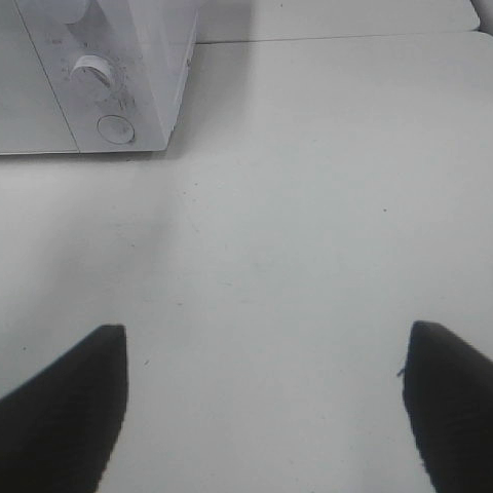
Q: width of the round button at (114,127)?
a: 3.6 cm
b: 6.7 cm
A: a
Q: What's the z-distance of the round button at (114,127) from the camera?
a: 51.2 cm
b: 77.6 cm
A: a
